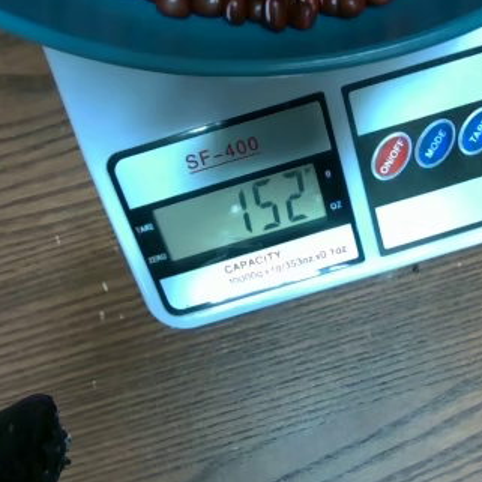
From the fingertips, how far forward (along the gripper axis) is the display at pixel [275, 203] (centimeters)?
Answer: about 7.5 centimeters
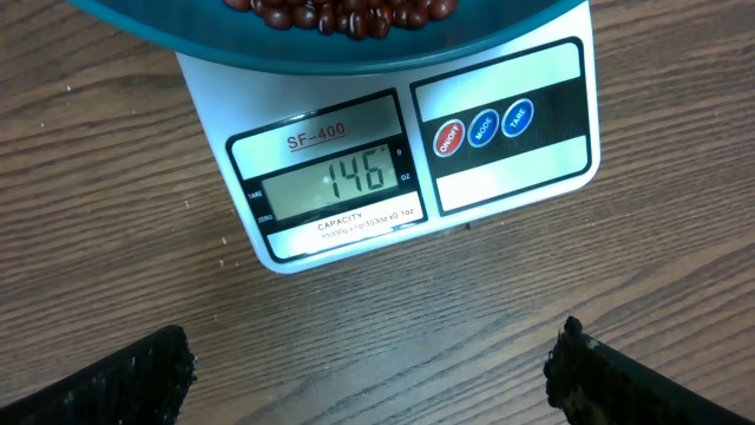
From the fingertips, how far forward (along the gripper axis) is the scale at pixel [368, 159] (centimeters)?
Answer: about 7.7 centimeters
